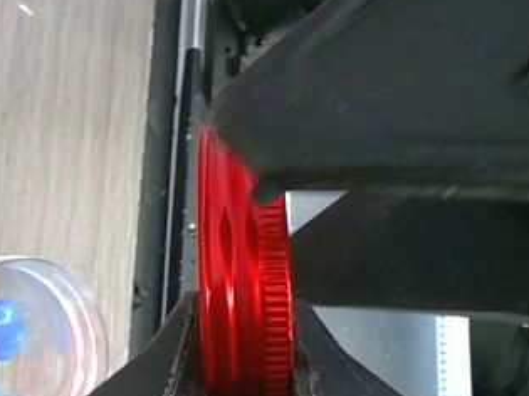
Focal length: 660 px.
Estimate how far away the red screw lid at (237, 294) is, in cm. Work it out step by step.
Actual size ≈ 1.4 cm
Opposite edges: (199, 295), (292, 293)
Apparent size = √((292 - 199)² + (295 - 293)²) = 93 px
Depth = focal length × actual size / apparent size = 660 × 1.4 / 93 = 9.9 cm
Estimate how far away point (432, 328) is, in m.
0.796
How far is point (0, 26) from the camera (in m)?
0.342
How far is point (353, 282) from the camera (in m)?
0.164
